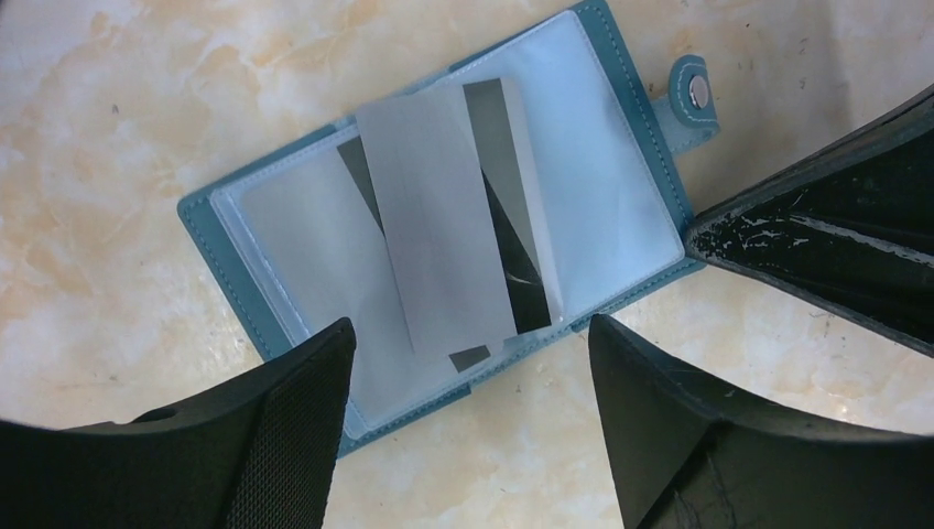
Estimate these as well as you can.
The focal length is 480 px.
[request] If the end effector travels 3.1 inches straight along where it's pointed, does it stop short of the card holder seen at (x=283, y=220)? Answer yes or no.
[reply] no
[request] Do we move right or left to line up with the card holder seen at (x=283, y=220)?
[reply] left
